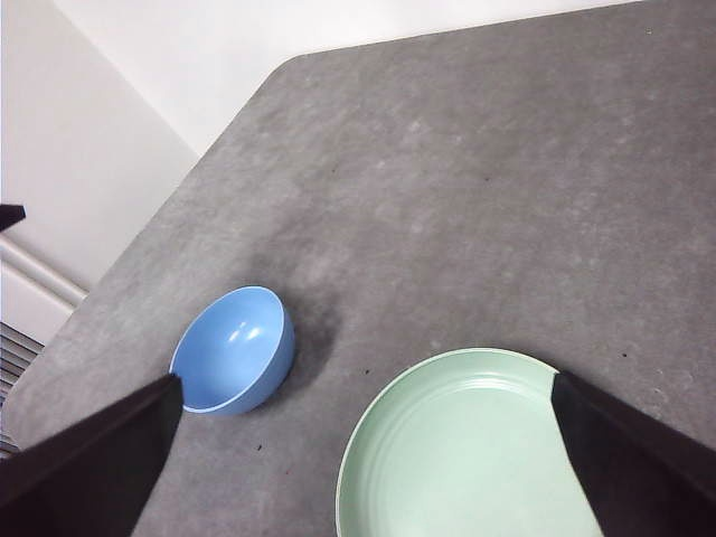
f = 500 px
**Question:** Kindly provide the distance between pixel 152,458 and the bowl at 233,350. Tell me briefly.
**Answer:** roughly 44.6 centimeters

**Question:** Work out how far pixel 257,186 is from pixel 26,68. Tell me briefly.
**Answer:** They're about 86.7 centimeters apart.

**Question:** Where along the depth axis is pixel 257,186, counting from the camera? Tell me briefly.
**Answer:** 75.4 centimeters from the camera.

**Question:** Determine whether pixel 152,458 is positioned farther from the camera than the bowl at 233,350.
**Answer:** No.

**Question:** Does pixel 26,68 fall at a range of less than 200 centimeters from the camera?
**Answer:** Yes.

